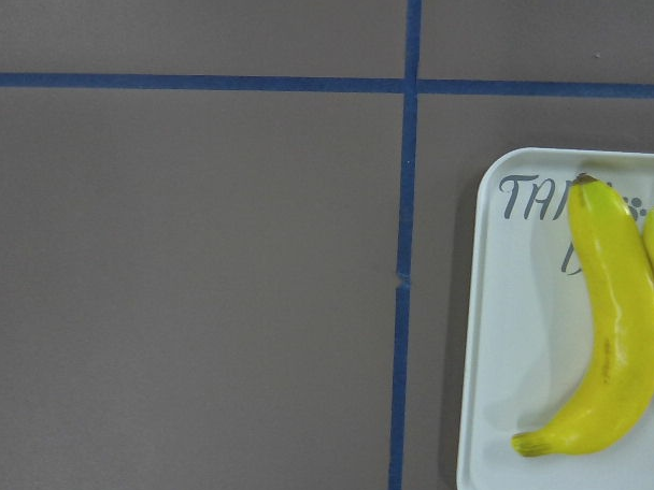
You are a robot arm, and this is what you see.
Let me know the depth of pixel (534, 89).
Answer: 34.7 cm
Please report the distance between the lens and pixel (458, 25).
Answer: 34.5 cm
What's the distance from my viewpoint to pixel (23, 124)?
Answer: 35.2 cm
I'd like the distance from the camera to pixel (340, 8).
Answer: 34.5 cm
Can you estimate how far pixel (458, 25) is from pixel (23, 124)?
Answer: 31.2 cm
Please report the distance between the lens and pixel (214, 442).
Answer: 36.3 cm
how about pixel (226, 175), is it farther than 20 cm from the camera
True or false?
Answer: True
